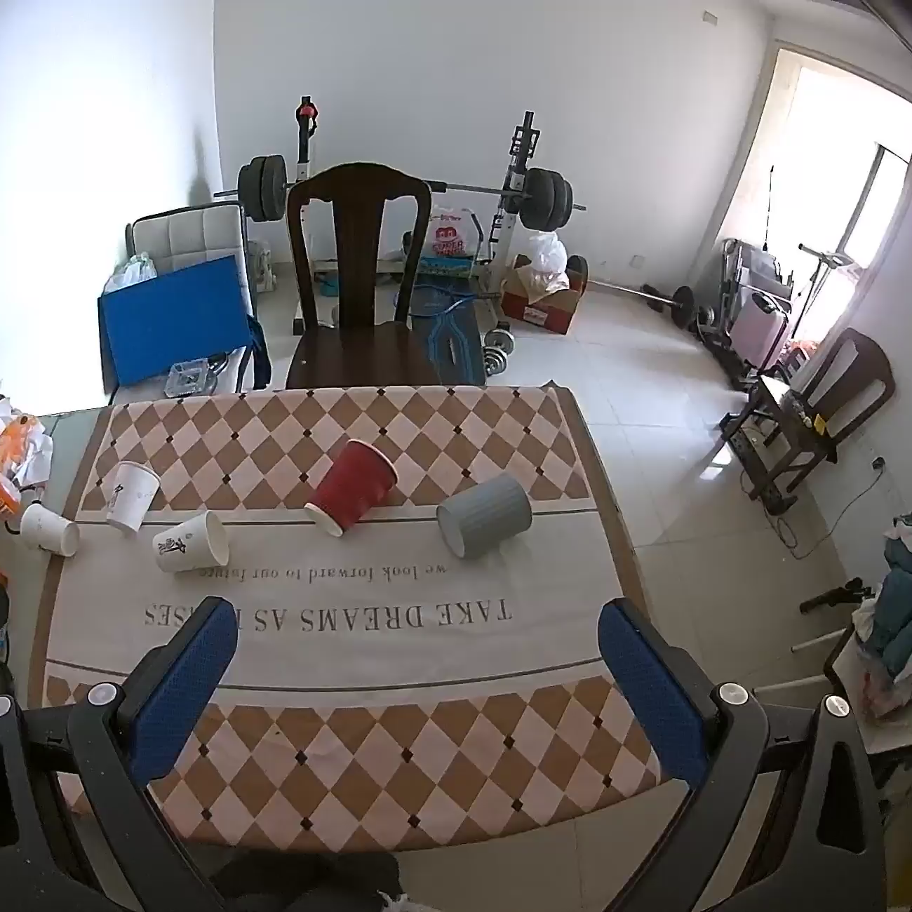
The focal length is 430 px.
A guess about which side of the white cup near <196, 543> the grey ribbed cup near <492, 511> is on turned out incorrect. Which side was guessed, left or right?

left

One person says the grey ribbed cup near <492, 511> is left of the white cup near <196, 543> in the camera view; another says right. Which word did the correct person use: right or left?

right

